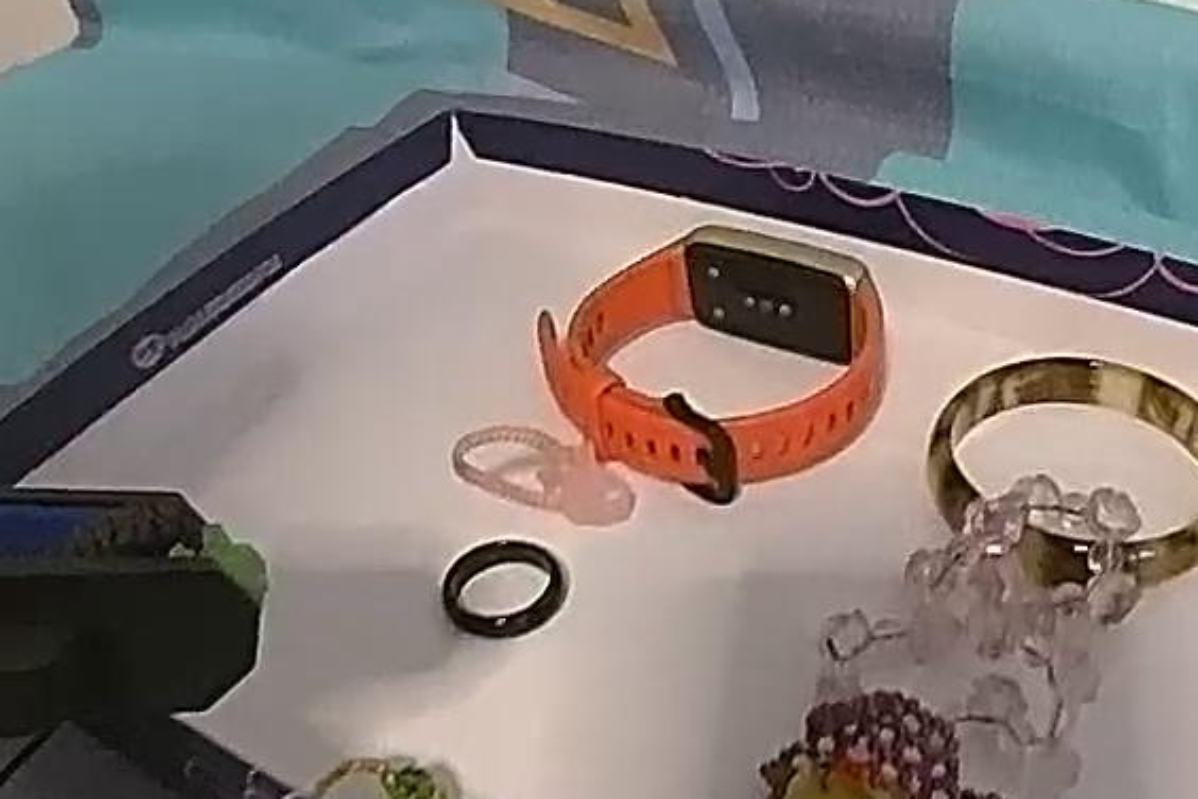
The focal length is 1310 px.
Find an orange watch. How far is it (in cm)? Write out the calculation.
Position in the image: (744, 285)
Endpoints: (584, 443), (869, 282)
Span in the image = sqrt((869 - 584)^2 + (443 - 282)^2) = 327 px
Physical span ≈ 6.8 cm
Depth = focal length * physical span / span in the image = 1310 * 6.8 / 327 = 27.2 cm
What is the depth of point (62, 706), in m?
0.123
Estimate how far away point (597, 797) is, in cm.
20.4
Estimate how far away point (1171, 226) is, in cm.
34.0
